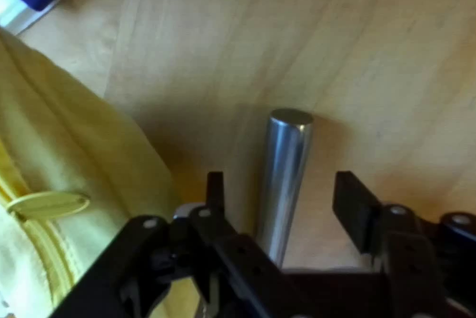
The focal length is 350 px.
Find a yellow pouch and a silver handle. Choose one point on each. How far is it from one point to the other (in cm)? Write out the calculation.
Yellow pouch: pixel (68, 156), depth ≈ 11.3 cm
Silver handle: pixel (285, 179), depth ≈ 17.7 cm
Difference in the image plane ≈ 8.3 cm
Depth difference = 17.7 - 11.3 = 6.4 cm
Distance = sqrt(difference in the image plane^2 + depth difference^2) = sqrt(8.3^2 + 6.4^2) = 10.5 cm
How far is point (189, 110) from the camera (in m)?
0.18
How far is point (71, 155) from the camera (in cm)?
11.3
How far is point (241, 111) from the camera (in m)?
0.18
